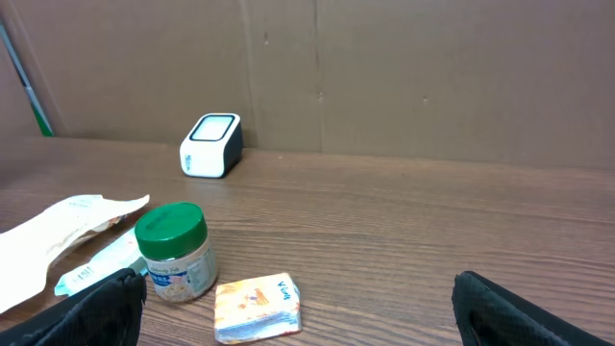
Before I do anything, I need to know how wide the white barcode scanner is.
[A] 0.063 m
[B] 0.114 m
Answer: B
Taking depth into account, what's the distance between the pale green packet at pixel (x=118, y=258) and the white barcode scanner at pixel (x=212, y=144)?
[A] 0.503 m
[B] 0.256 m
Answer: B
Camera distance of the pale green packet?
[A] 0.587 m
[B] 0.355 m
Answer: B
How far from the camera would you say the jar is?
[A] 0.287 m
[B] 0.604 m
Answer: A
